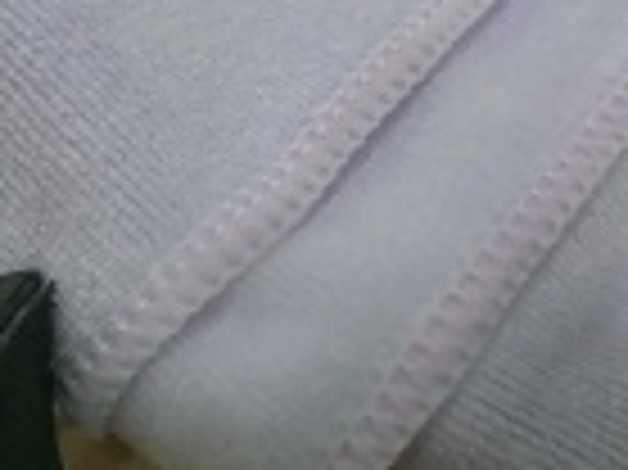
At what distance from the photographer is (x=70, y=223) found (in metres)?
0.10

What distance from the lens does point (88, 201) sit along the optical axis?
102mm

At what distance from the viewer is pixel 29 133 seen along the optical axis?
0.342ft

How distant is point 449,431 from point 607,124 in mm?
43

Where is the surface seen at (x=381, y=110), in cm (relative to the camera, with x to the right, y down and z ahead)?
(0.8, -1.4, 11.3)

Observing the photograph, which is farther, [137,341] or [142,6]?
[142,6]

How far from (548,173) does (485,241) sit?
0.01 meters

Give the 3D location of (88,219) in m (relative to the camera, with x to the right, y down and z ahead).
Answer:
(-0.023, -0.002, 0.101)

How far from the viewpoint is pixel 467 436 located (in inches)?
3.86

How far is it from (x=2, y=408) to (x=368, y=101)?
54 mm

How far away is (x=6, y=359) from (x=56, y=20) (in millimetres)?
46

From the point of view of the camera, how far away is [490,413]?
0.323ft

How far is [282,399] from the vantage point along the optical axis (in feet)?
0.31

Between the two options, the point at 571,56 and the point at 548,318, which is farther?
the point at 571,56

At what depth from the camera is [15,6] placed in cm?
11.2

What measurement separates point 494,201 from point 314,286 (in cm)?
2.2

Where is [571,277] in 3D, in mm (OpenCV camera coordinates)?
(28, 5, 108)

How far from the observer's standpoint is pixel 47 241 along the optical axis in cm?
9.9

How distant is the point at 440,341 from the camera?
0.10 m

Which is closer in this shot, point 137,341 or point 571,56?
point 137,341
